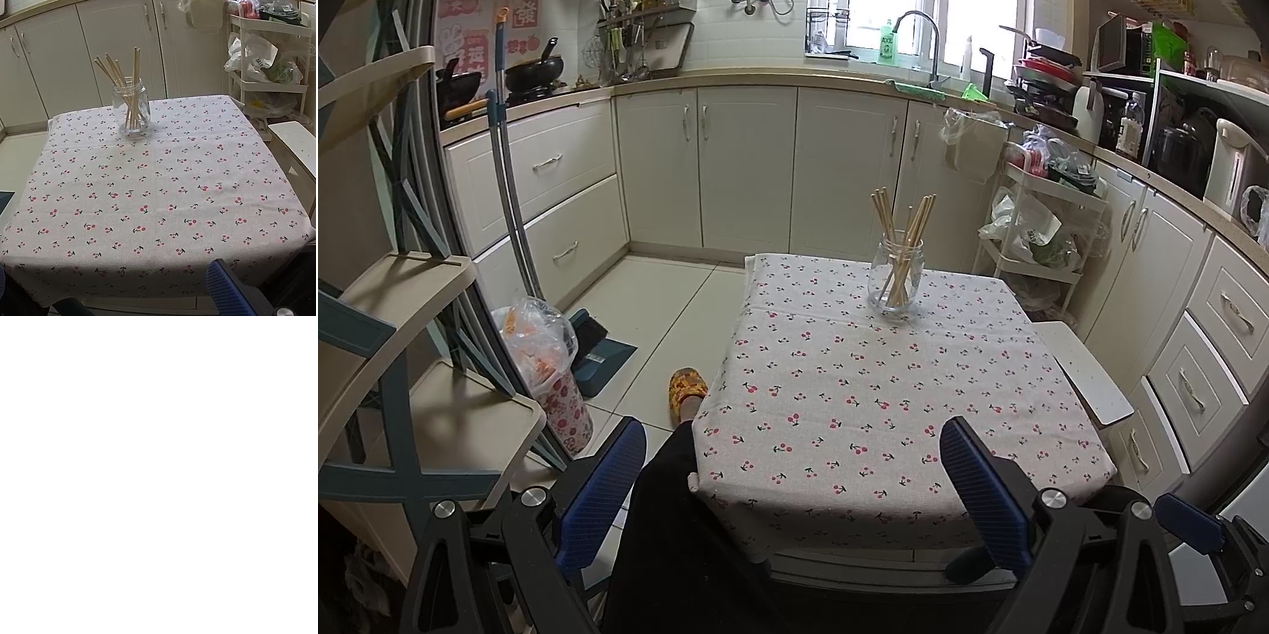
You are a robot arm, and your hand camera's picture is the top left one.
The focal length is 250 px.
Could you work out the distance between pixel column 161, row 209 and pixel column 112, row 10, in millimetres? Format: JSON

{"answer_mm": 1080}

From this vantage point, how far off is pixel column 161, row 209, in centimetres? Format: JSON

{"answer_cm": 40.0}

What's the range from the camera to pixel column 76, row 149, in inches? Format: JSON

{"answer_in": 22.0}

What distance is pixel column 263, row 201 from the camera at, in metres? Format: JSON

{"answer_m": 0.392}

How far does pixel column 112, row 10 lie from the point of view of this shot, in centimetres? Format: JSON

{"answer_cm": 107.2}

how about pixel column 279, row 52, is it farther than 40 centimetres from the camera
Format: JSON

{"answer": true}

